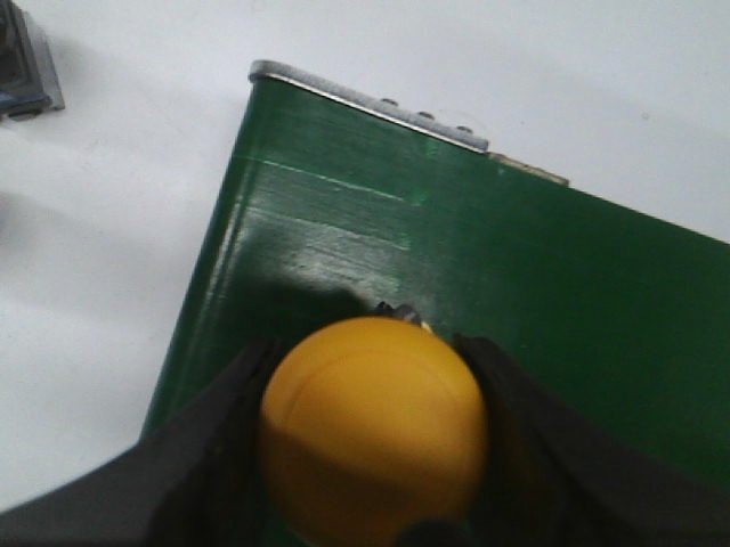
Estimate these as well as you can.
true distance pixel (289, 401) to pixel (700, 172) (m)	0.27
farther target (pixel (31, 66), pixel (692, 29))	pixel (692, 29)
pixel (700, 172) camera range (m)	0.28
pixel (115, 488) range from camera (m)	0.07
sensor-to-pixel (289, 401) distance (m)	0.10
